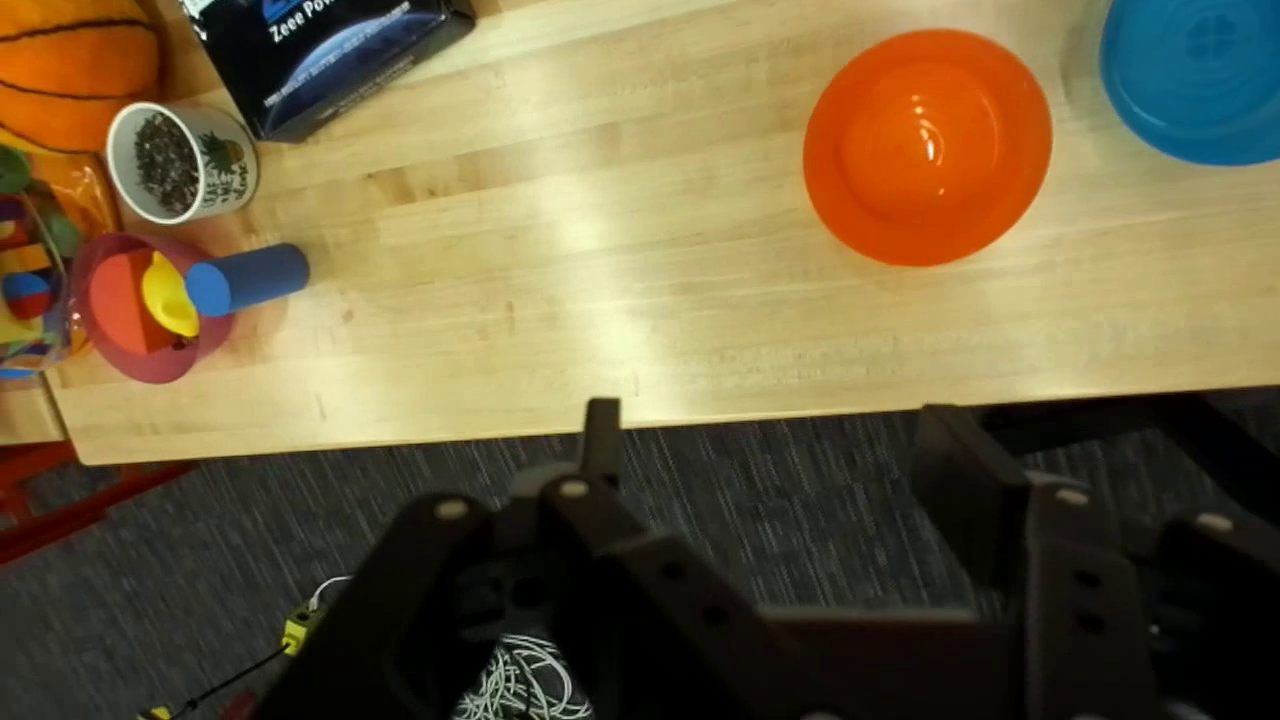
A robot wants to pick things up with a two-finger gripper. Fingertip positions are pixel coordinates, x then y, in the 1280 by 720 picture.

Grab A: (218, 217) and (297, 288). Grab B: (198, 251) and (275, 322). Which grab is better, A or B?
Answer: B

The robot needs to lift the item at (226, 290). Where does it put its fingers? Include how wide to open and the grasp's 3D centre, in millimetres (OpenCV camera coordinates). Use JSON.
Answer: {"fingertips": [[224, 241], [256, 319]], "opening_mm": 58, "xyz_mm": [-284, -57, 520]}

